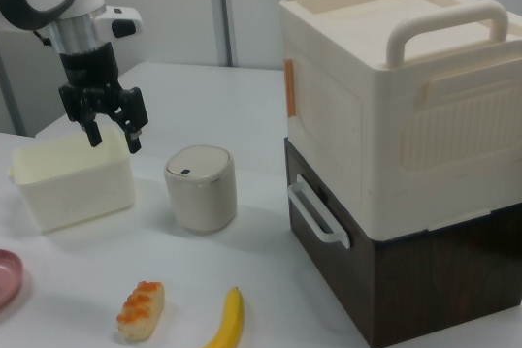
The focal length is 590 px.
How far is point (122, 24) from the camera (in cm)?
80.4
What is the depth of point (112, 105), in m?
0.863
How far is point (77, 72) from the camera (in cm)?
82.3
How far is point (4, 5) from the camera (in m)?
0.678
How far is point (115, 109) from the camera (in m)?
0.876
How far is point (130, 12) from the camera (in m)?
0.818
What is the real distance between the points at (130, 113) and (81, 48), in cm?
11.3
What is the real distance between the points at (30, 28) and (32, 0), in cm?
3.8
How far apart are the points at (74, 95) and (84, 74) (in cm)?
9.0
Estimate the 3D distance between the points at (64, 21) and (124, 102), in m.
0.136
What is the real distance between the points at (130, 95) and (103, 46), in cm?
8.1
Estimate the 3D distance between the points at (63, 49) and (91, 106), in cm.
10.9
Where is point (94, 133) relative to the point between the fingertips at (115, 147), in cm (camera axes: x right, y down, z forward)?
-3.5, -2.4, 0.9
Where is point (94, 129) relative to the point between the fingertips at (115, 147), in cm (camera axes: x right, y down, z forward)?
-3.5, -3.0, 0.7
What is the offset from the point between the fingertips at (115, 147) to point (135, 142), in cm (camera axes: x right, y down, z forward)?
3.6, -0.5, -4.1
